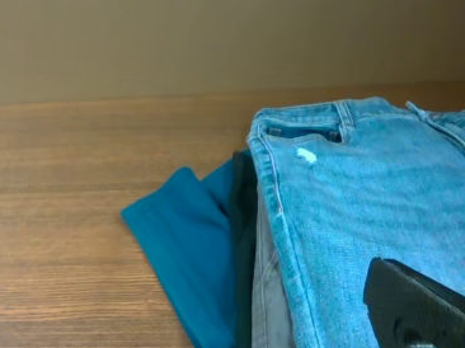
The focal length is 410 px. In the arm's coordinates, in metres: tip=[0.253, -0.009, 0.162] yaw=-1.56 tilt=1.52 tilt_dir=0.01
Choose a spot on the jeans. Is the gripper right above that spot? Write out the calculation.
Jeans: pixel (409, 230)
Spot straight below the gripper: below the picture
Error right in the picture: about 0.166 m
Error up in the picture: about 0.164 m
Picture right, in the arm's axes = (cos(yaw), sin(yaw)) = (cos(-1.56), sin(-1.56)) = (0.011, -1.000)
Picture up, in the arm's axes = (-sin(yaw), cos(yaw)) = (1.000, 0.011)
Move = error right * picture right + error up * picture up = 0.166 * (0.011, -1.000) + 0.164 * (1.000, 0.011) = (0.166, -0.164) m
New position = tip + move = (0.253, -0.009) + (0.166, -0.164) = (0.419, -0.173) m
Distance to move = sqrt(0.166^2 + (-0.164)^2) = 0.233 m
Lined up (within 0.02 m)? 0.233 >= 0.02, so no
